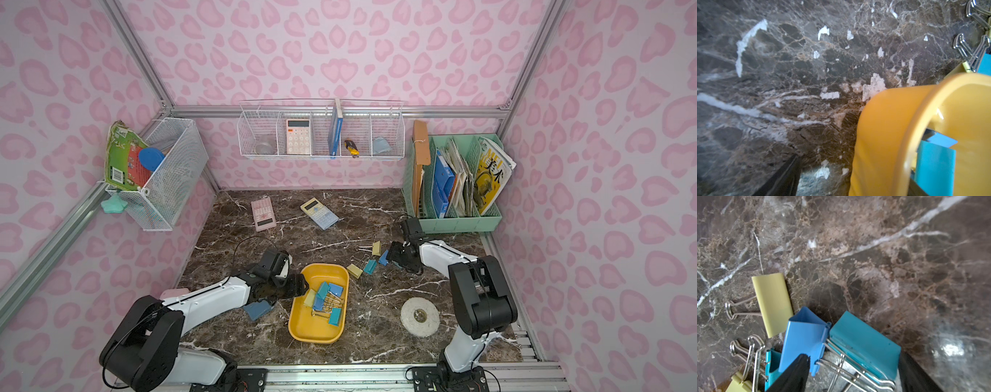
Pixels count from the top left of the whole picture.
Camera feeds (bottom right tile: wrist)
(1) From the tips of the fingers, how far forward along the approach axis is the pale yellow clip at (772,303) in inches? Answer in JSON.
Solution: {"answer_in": 1.3}
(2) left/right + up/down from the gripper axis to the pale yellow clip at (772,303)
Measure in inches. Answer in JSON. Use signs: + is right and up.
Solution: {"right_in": -2.8, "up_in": 1.0}
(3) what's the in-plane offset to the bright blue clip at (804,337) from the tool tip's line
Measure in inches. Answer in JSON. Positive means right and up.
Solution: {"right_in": -1.5, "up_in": 0.4}
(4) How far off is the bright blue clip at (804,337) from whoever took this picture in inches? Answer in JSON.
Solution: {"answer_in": 4.0}
